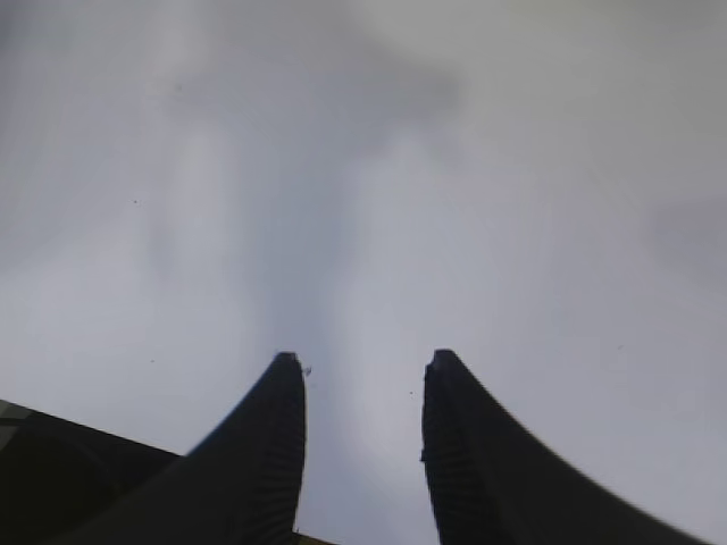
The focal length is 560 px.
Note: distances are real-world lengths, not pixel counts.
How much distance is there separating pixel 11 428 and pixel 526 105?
1.221 feet

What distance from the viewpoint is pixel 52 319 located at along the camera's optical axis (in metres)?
0.341

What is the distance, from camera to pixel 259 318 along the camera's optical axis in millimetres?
343

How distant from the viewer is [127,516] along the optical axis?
6.5 centimetres

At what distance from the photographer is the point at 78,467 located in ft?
1.141

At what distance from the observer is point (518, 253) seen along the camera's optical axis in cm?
34.3

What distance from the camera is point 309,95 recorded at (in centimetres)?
33.7

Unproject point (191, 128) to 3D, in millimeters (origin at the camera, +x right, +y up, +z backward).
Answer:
(-105, 74, -337)

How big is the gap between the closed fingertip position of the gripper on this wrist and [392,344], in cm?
22.7

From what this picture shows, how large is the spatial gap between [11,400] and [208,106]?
0.706 feet

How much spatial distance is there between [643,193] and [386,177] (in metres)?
0.156

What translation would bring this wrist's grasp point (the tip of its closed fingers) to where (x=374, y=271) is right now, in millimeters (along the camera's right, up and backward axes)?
(6, 13, -222)

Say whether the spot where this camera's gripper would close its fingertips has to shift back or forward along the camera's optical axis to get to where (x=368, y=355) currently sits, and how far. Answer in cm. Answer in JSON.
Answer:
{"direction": "forward", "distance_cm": 22.4}

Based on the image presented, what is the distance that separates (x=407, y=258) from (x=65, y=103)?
0.225m

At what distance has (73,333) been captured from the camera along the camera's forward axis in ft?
1.121

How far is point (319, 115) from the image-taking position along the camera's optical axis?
1.108 ft

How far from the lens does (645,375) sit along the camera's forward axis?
34.6 centimetres

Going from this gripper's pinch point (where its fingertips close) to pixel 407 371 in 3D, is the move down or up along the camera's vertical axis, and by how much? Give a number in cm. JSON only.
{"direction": "down", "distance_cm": 5.0}

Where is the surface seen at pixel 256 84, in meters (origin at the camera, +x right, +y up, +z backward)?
(-0.066, 0.100, -0.337)

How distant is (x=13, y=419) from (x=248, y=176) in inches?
8.21

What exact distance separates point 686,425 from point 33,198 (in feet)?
1.387

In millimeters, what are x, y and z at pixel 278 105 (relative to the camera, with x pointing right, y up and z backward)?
(-53, 88, -337)
